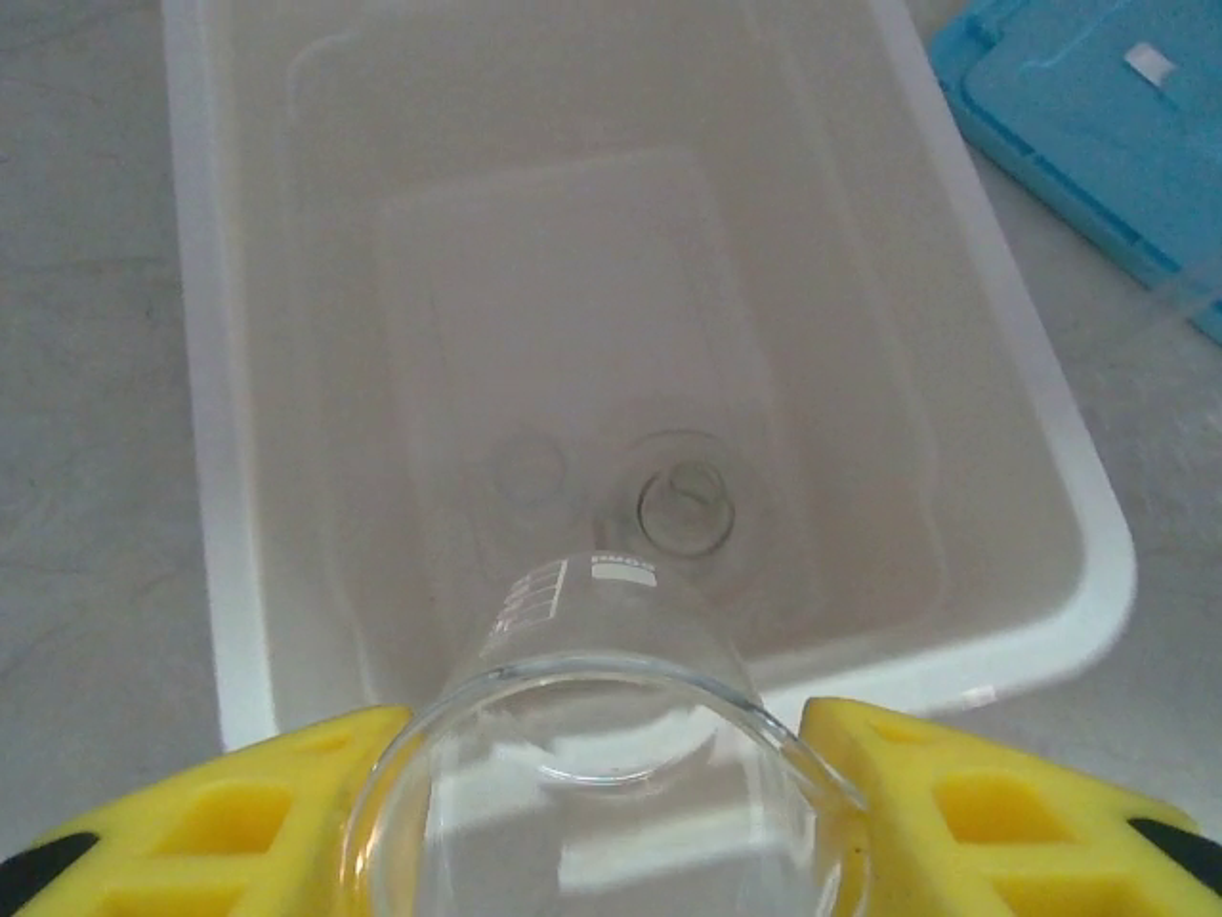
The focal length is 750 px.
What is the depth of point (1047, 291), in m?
0.407
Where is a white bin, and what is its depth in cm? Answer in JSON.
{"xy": [520, 253], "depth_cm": 40.6}
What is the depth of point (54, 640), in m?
0.349
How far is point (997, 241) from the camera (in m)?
0.221
